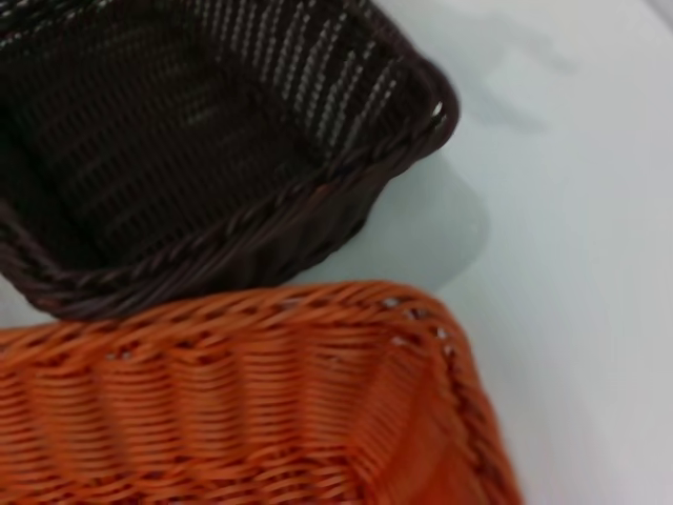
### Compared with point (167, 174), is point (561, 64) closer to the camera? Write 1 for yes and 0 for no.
0

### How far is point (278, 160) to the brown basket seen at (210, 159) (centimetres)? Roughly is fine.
4

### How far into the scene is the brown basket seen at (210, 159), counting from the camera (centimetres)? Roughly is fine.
39

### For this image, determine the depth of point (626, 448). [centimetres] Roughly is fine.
30

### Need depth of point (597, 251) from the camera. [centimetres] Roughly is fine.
36

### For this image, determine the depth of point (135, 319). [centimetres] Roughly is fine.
24

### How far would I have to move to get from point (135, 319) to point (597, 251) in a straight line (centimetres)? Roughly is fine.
26

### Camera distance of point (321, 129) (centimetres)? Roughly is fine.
39

